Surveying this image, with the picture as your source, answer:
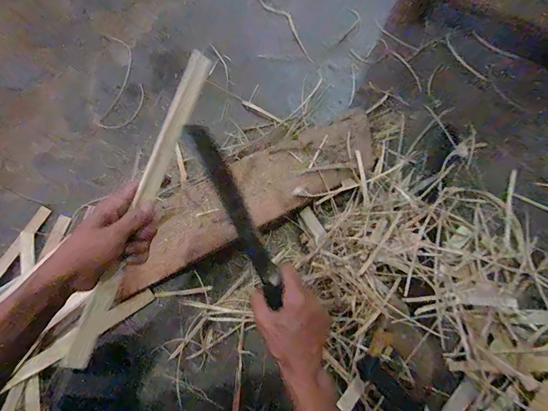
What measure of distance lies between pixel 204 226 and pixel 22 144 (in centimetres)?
43.2

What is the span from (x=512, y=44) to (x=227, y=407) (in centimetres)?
86.8

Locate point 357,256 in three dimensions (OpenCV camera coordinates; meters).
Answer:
(0.133, 0.083, 0.527)

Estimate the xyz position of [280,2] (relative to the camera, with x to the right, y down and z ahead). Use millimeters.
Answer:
(12, -481, 743)

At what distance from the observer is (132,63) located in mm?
653

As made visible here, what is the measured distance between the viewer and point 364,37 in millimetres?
720

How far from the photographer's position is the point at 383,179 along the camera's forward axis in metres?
0.586

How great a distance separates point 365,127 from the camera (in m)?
0.597

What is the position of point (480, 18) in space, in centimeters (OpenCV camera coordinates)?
(41.4, -37.9, 68.3)

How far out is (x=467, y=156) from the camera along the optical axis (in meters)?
0.625

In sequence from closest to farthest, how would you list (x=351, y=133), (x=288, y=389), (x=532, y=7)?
1. (x=288, y=389)
2. (x=351, y=133)
3. (x=532, y=7)

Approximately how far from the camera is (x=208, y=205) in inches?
20.82

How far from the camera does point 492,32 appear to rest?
2.248 feet

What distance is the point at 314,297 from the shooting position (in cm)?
53.8

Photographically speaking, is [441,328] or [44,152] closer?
[441,328]

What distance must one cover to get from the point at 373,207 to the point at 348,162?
0.291ft

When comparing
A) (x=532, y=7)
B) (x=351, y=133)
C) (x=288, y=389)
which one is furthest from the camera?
(x=532, y=7)

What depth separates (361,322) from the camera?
20.64 inches

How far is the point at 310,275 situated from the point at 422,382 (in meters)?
0.233

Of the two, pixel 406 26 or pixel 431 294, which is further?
pixel 406 26

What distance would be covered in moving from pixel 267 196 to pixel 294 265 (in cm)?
13.2

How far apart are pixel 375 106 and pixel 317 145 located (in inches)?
7.42

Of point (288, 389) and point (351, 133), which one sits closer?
point (288, 389)
